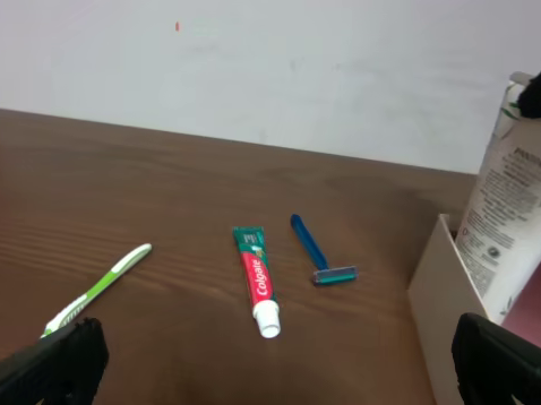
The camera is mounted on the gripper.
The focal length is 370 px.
Figure out whether the toothbrush at pixel <140, 250> lies left or right of the hand.
left
Does the toothpaste tube at pixel <249, 235> lie left or right of the jaws?
left
How far ahead of your fingertips is the toothbrush at pixel <140, 250>, counting only the way the gripper faces? Use mm. No need to be exact.
228
